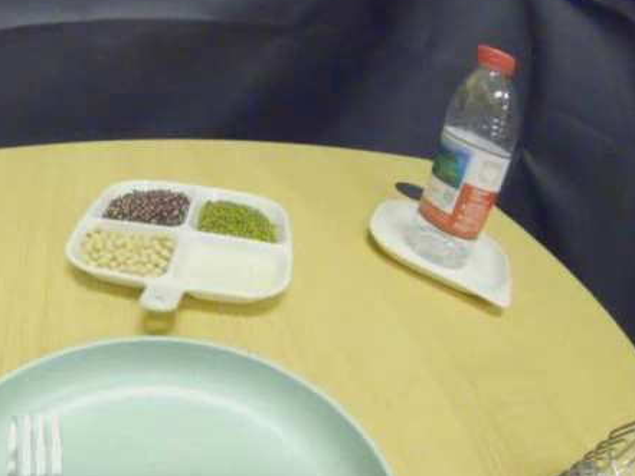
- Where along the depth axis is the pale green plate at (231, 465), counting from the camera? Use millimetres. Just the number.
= 181
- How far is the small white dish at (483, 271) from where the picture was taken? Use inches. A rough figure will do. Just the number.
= 18
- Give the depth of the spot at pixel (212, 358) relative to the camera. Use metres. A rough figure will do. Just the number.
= 0.22
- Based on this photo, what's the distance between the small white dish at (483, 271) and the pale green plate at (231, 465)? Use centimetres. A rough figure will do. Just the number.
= 35
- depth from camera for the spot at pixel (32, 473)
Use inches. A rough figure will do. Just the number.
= 5
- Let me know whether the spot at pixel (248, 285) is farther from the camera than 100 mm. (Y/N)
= Y.
